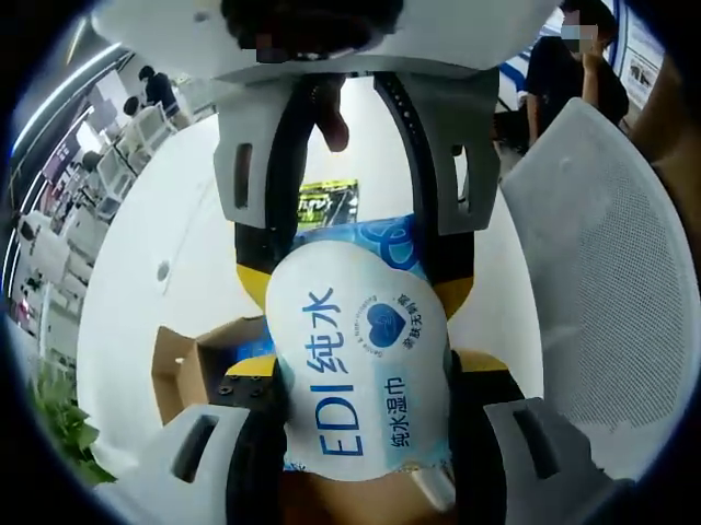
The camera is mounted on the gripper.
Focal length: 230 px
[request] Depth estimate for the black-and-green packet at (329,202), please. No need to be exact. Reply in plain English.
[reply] Roughly 334 millimetres.
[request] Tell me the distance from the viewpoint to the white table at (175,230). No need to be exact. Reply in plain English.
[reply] Around 366 millimetres.
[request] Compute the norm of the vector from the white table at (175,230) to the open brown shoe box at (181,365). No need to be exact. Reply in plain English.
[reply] It comes to 307 millimetres.
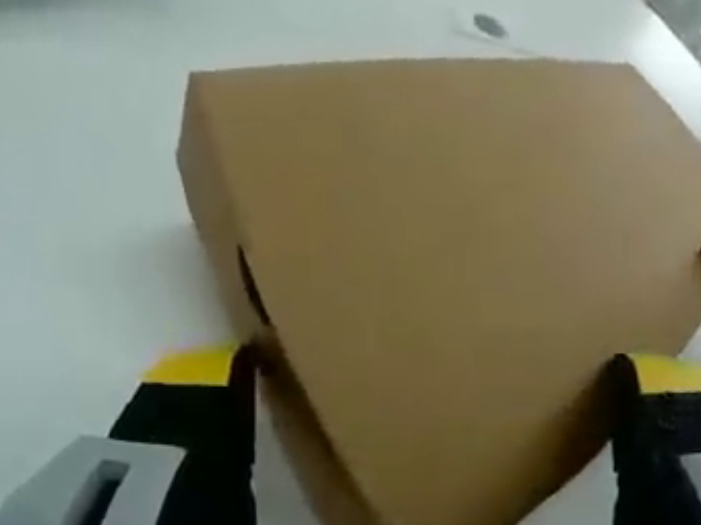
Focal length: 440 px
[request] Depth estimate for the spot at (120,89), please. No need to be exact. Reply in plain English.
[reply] Roughly 224 millimetres.
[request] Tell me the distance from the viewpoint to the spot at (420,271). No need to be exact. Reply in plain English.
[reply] Around 112 millimetres.
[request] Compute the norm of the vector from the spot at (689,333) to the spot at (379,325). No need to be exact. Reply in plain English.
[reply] It comes to 123 millimetres.
